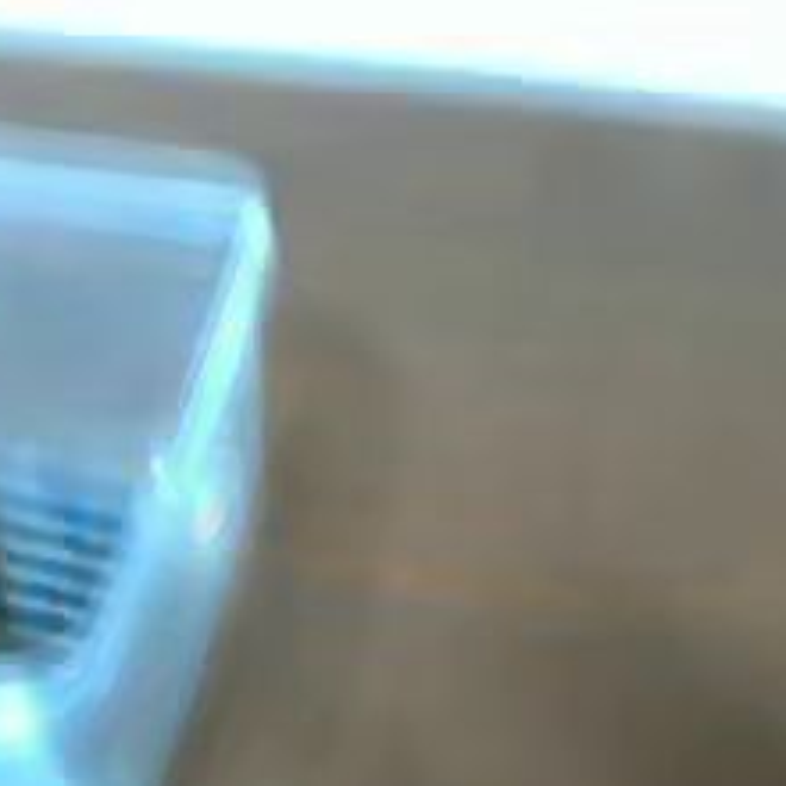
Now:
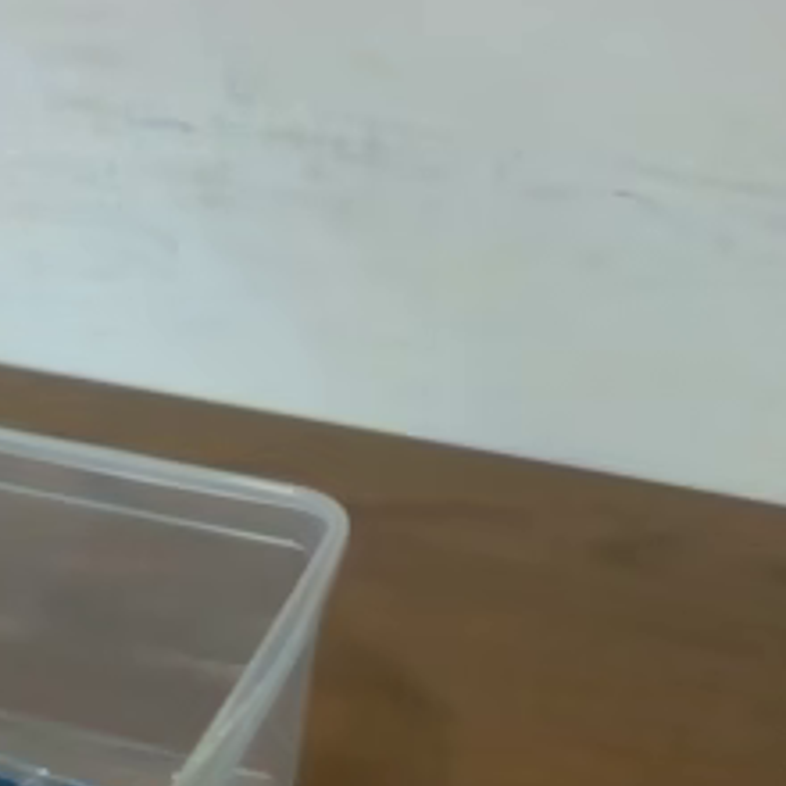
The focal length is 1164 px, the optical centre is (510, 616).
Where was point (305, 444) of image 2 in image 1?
[234, 76]
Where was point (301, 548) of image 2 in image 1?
[232, 245]
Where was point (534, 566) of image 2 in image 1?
[479, 199]
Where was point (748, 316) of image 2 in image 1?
out of view
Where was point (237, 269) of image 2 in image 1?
out of view
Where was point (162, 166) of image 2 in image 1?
out of view
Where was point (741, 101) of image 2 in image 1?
out of view
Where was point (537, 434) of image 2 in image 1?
[475, 44]
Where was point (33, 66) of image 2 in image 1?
out of view
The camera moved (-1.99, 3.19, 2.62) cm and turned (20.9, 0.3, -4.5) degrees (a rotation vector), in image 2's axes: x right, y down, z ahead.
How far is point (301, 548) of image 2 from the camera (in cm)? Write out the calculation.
In image 1: (232, 245)
Lens distortion: small
Without the rotation = (232, 245) rotated by (-20.9, -0.3, 4.5) degrees = (251, 661)
Disparity in y = 661 - 548 = 113 px
Pixels from centre = 661 - 616 = 45 px
Depth = (focal length · move down - pixels from centre · move ahead) / disparity = (1164 · 3.19 - 45 · 2.62) / 113 = (3713.16 - 117.9) / 113 = 3595.26 / 113 = 31.8 cm
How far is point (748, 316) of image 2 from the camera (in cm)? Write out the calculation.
In image 1: out of view, so can't triangulate
Estimated depth ≈ 53.7 cm
